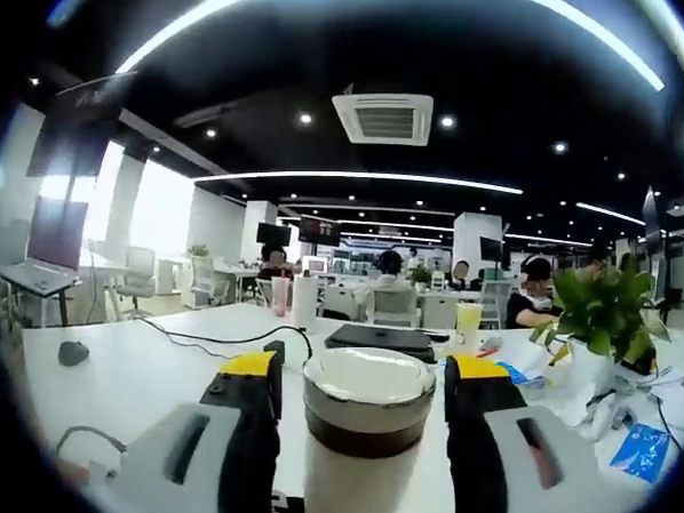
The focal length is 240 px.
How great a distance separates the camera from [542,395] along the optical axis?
332mm

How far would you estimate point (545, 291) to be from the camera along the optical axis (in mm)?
1160

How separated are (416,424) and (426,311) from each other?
2608 millimetres

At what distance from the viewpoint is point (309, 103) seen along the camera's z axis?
2504mm

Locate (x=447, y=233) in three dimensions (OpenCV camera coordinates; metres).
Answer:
(2.541, -0.545, 5.415)

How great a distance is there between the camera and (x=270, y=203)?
628.1 centimetres

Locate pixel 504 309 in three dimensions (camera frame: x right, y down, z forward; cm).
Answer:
(110.8, 37.5, 135.7)

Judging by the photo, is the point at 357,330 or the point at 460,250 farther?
the point at 460,250

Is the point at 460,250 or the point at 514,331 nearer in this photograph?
the point at 514,331

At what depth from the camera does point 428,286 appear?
2919mm

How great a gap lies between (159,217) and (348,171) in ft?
13.133

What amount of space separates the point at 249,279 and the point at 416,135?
3160 millimetres

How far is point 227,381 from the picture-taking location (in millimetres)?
75

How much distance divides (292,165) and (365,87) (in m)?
2.602

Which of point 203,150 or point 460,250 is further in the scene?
point 460,250

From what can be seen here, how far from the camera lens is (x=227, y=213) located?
5882mm

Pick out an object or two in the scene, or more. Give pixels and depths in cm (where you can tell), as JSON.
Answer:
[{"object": "closed black laptop", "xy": [382, 337], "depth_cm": 78.1}, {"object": "black mouse", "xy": [72, 352]}, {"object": "green potted plant", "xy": [605, 313]}, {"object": "cassette air-conditioning vent", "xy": [387, 118], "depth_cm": 221.3}, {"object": "trailing cable", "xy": [217, 338]}]

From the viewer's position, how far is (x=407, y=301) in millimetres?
2222
